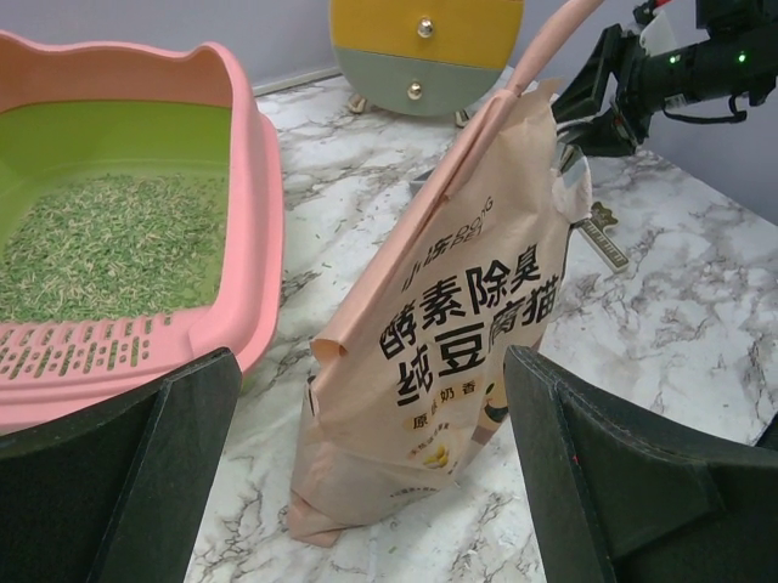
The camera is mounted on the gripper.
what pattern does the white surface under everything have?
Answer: It has a marble-like pattern with grey veins.
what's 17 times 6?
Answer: 17 times 6 is 102.
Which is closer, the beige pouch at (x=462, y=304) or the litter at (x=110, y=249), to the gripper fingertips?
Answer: beige pouch
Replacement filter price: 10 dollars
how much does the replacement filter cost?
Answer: The replacement filter costs 10 dollars.
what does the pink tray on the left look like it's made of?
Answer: It looks like it's made of plastic.
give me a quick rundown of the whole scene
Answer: A tall beige bag with dark Chinese printing stands in the middle, next to a pink and green tray holding small green pellets. Behind them is a small yellow and grey-green cabinet with round knobs. A black robotic gripper is at the upper right, and two dark gripper fingers show at the bottom edge.
